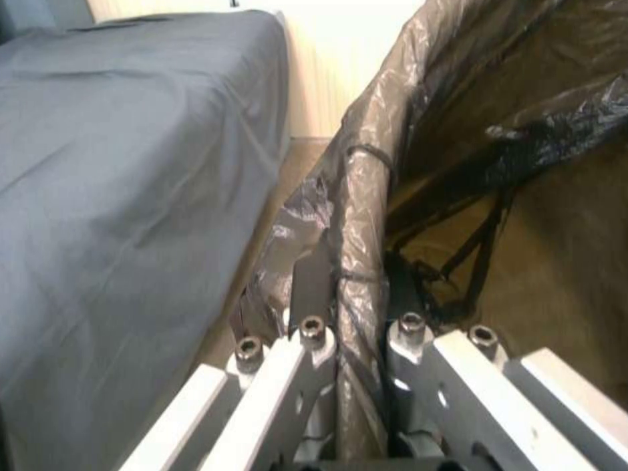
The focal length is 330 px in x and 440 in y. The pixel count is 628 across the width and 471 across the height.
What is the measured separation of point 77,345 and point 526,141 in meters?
0.359

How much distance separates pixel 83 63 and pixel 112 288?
0.499m

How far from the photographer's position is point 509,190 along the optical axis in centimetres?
21.4

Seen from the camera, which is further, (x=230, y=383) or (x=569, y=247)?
(x=569, y=247)

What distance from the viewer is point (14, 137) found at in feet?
1.453

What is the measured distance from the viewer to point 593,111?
6.71 inches

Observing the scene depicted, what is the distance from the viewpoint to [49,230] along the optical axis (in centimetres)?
30.3

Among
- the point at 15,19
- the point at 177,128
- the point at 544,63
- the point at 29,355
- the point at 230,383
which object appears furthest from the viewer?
the point at 15,19

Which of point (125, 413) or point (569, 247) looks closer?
point (569, 247)

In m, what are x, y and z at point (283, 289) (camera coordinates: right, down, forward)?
(-0.014, 0.019, 0.150)

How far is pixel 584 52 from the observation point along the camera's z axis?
0.164m

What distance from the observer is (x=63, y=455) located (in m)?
0.274

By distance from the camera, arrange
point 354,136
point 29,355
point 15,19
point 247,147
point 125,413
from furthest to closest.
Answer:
point 15,19
point 247,147
point 125,413
point 29,355
point 354,136

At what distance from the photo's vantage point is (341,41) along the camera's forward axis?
826 mm

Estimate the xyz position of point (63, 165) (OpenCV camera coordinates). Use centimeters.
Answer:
(-28.7, -6.0, 37.5)

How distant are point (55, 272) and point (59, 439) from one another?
10.4 centimetres

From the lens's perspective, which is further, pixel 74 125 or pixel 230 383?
pixel 74 125

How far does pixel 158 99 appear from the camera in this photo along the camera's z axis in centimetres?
47.5

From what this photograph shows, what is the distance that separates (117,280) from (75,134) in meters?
0.205

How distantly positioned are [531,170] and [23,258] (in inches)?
15.46

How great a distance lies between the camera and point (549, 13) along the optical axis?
0.510 feet

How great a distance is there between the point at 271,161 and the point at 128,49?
0.333 m

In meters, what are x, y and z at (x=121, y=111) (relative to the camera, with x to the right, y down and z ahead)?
(-0.269, -0.131, 0.460)
